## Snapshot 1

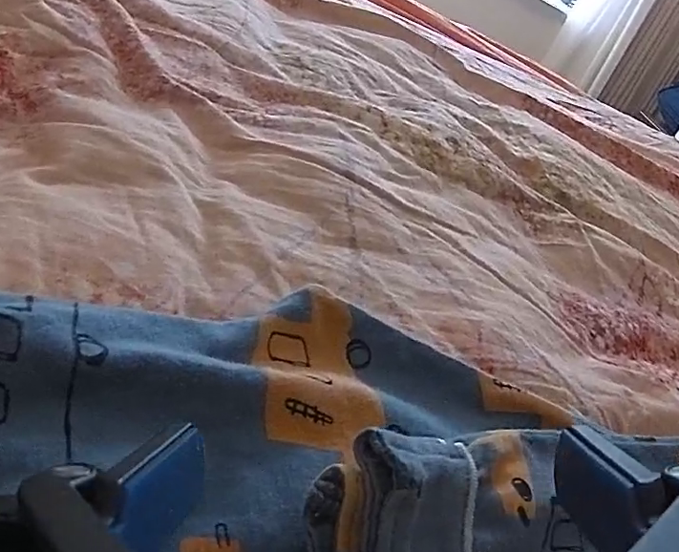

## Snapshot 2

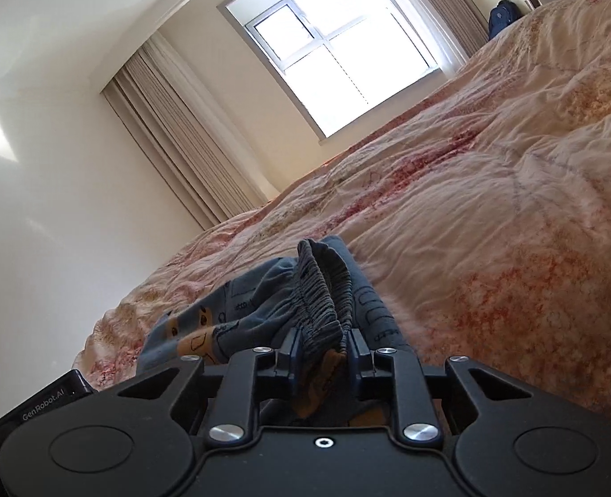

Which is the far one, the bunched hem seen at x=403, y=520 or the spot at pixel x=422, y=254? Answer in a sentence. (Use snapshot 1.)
Of the bunched hem seen at x=403, y=520 and the spot at pixel x=422, y=254, the one with the larger depth is the spot at pixel x=422, y=254.
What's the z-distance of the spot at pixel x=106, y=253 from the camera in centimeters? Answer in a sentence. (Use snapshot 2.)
In camera coordinates, the spot at pixel x=106, y=253 has a depth of 187.9 cm.
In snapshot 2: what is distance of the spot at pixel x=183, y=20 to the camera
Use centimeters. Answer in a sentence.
Looking through the camera, the spot at pixel x=183, y=20 is about 243.3 cm away.
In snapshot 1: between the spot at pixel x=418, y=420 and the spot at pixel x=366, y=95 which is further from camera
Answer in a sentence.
Measured from the camera, the farther of the spot at pixel x=418, y=420 and the spot at pixel x=366, y=95 is the spot at pixel x=366, y=95.
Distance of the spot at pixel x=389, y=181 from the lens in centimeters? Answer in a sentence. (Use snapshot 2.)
The distance from the camera to the spot at pixel x=389, y=181 is 38.3 cm.
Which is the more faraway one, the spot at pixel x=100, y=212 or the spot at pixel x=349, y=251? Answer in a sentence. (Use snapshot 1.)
Out of the spot at pixel x=100, y=212 and the spot at pixel x=349, y=251, the one further from the camera is the spot at pixel x=349, y=251.
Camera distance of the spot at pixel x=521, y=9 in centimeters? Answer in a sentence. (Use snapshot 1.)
Looking through the camera, the spot at pixel x=521, y=9 is about 281.0 cm away.
